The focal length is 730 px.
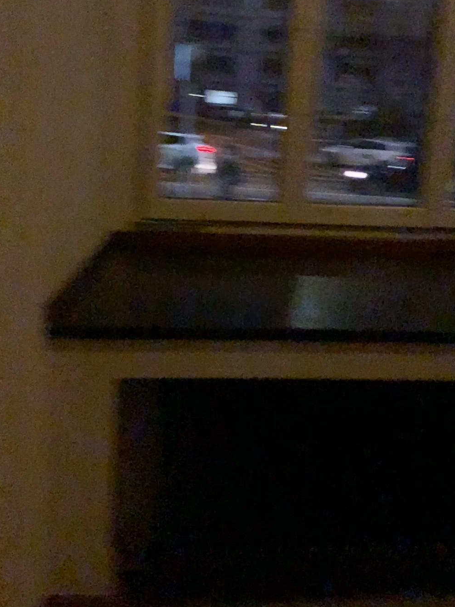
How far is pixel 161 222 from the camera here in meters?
2.63

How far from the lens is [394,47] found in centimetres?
264

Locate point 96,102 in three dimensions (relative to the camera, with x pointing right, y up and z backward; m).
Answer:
(-0.44, 0.67, -2.39)

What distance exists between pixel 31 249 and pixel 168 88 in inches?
45.5

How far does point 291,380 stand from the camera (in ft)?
6.39

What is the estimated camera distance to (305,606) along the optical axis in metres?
2.19

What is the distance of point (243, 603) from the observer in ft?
7.14

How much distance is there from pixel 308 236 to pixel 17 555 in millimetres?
1551

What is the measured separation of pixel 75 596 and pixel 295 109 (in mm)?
1732

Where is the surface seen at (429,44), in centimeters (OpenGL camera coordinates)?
(75, 96, -265)

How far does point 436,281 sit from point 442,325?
0.95 ft

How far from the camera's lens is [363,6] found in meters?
2.60

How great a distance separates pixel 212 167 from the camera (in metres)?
2.63

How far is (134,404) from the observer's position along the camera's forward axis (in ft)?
6.59

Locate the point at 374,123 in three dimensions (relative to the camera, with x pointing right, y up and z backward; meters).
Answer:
(0.55, 0.67, -2.70)

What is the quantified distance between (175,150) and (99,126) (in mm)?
306

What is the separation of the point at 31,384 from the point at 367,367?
81 centimetres

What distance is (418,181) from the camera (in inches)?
110
